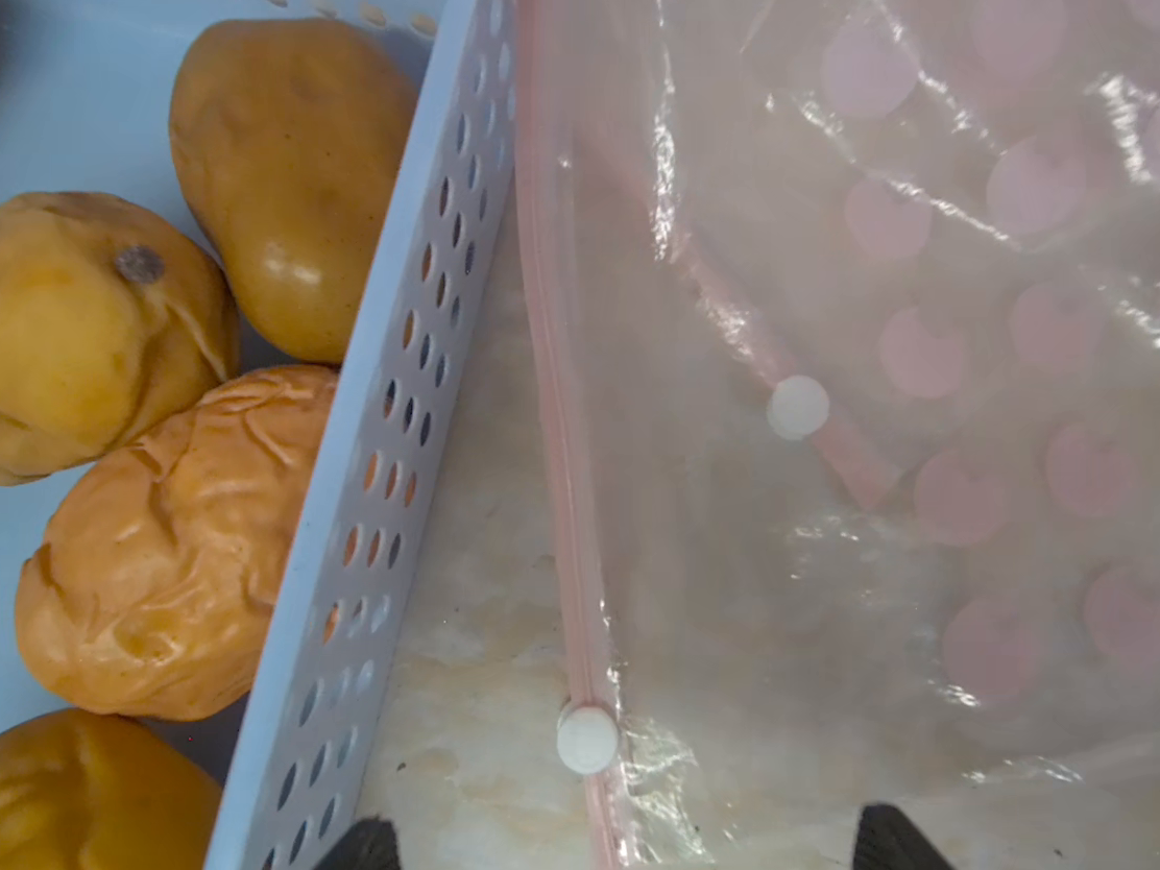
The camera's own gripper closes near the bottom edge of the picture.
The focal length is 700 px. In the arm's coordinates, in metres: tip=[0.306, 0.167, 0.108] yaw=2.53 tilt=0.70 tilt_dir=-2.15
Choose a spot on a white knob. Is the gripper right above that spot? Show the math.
White knob: pixel (587, 735)
Going straight down, the gripper lands at: (639, 750)
Gap right in the picture: about -0.014 m
Gap up in the picture: about 0.002 m
Picture right, in the arm's axes = (cos(yaw), sin(yaw)) = (cos(2.53), sin(2.53)) = (-0.819, 0.574)
Picture up, in the arm's axes = (-sin(yaw), cos(yaw)) = (-0.574, -0.819)
Move = gap right * picture right + gap up * picture up = -0.014 * (-0.819, 0.574) + 0.002 * (-0.574, -0.819) = (0.010, -0.010) m
Goal = tip + move = (0.306, 0.167) + (0.010, -0.010) = (0.316, 0.157) m
Length of the move = sqrt(0.010^2 + (-0.010)^2) = 0.014 m
Lined up (within 0.02 m)? 0.014 < 0.02, so yes
